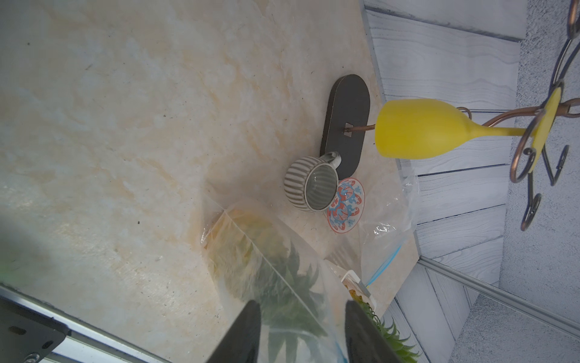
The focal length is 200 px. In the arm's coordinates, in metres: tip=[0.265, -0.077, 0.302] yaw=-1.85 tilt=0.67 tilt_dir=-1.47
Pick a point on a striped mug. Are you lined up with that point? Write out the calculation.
Striped mug: at (311, 173)
Spot straight below the gripper: (188, 189)
Offset right in the image ~ 0.182 m
Offset up in the image ~ 0.018 m
Image right, in the arm's axes = (cos(yaw), sin(yaw)) = (cos(-1.85), sin(-1.85)) = (-0.276, -0.961)
Image up, in the arm's axes = (-sin(yaw), cos(yaw)) = (0.961, -0.276)
Move = offset right * image right + offset up * image up = 0.182 * (-0.276, -0.961) + 0.018 * (0.961, -0.276) = (-0.033, -0.180) m
Target = tip + move = (0.265, -0.077) + (-0.033, -0.180) = (0.232, -0.257) m
Distance to move = sqrt((-0.033)**2 + (-0.180)**2) = 0.183 m
Lined up (within 0.02 m)? 0.183 >= 0.02, so no
